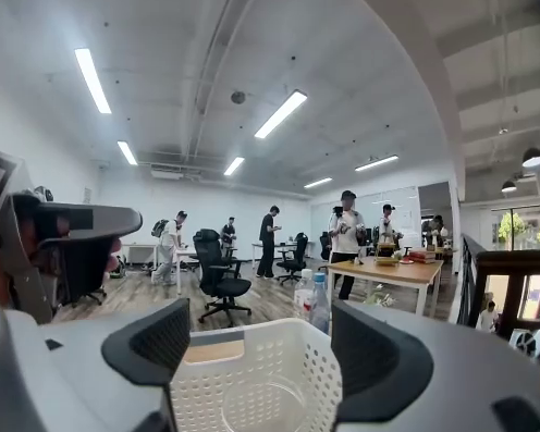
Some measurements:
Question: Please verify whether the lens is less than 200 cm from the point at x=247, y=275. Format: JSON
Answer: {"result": false}

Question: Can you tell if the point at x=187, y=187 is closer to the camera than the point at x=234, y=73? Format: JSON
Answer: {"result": false}

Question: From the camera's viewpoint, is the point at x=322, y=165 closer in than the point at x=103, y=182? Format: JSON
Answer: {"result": false}

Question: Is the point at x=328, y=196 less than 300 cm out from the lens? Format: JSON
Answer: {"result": false}

